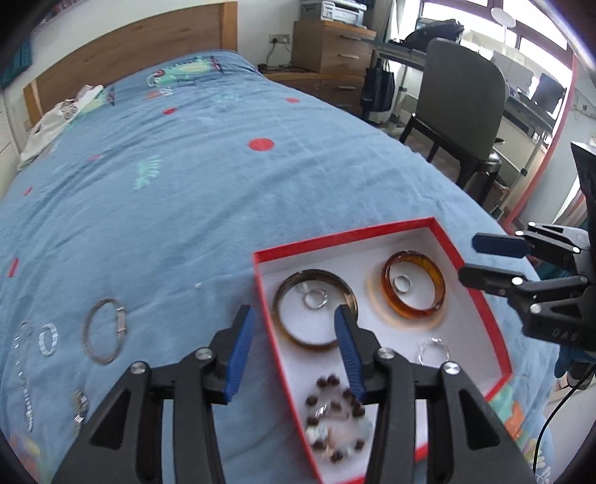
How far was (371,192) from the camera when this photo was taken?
0.293m

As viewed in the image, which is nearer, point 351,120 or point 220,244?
point 220,244

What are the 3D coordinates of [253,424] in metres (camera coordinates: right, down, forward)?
(-0.031, 0.130, 0.133)

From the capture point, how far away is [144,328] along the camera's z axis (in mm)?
168

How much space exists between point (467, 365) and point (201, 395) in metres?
0.246

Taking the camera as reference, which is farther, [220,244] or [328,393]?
[220,244]

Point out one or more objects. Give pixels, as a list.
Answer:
- bead bracelet [335, 417]
- silver bangle [104, 331]
- dark bangle [315, 309]

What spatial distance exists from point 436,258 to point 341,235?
12.1 centimetres

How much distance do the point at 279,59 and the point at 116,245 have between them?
1839 millimetres

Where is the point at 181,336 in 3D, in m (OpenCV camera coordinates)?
(-0.097, 0.073, 0.168)

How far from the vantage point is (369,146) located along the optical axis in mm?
378

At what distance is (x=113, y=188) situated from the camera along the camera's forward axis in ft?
0.916

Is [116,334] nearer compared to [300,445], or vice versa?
[300,445]

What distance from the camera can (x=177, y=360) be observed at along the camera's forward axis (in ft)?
0.511

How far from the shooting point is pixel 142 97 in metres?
0.626

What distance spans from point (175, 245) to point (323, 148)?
0.909 ft

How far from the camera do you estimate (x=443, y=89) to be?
613mm

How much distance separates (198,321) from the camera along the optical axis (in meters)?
0.178
